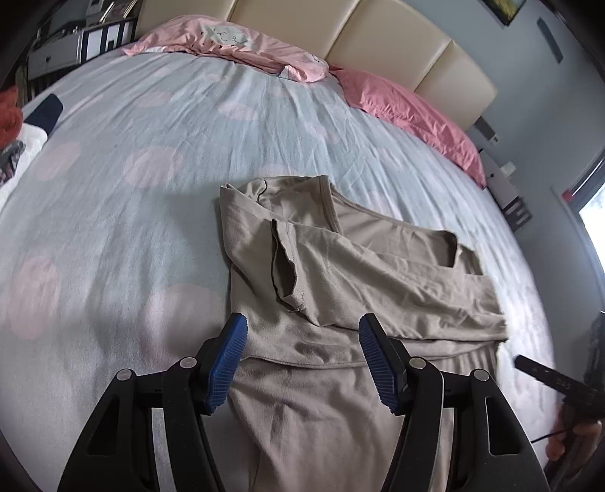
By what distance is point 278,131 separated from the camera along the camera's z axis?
0.31 m

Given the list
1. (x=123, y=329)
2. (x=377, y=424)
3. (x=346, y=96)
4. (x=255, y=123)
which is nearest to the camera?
(x=123, y=329)

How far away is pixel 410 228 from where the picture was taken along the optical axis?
0.31 m

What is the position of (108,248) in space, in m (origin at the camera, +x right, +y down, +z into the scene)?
(-0.155, -0.007, 0.138)

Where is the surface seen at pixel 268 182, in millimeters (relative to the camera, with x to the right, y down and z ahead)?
(-34, -75, 225)

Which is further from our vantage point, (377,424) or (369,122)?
(369,122)

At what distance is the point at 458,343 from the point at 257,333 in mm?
237

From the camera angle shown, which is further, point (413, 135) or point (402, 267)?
point (413, 135)

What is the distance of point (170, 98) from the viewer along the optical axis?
10.62 inches

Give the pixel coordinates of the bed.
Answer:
(151, 151)

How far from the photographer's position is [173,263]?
15.7 centimetres

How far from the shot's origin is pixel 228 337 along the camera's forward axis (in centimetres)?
9.2

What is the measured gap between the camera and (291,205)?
23.0cm

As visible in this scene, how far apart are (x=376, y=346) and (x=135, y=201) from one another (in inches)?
8.56

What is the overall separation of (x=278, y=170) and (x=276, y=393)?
232mm

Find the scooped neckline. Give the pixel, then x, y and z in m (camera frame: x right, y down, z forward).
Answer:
[378,223], at (0.096, -0.041, 0.281)

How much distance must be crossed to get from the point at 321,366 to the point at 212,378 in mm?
98

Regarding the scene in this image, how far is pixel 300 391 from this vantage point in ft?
0.45

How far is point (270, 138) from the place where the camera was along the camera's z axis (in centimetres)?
29.6

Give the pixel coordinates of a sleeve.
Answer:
[397,276]
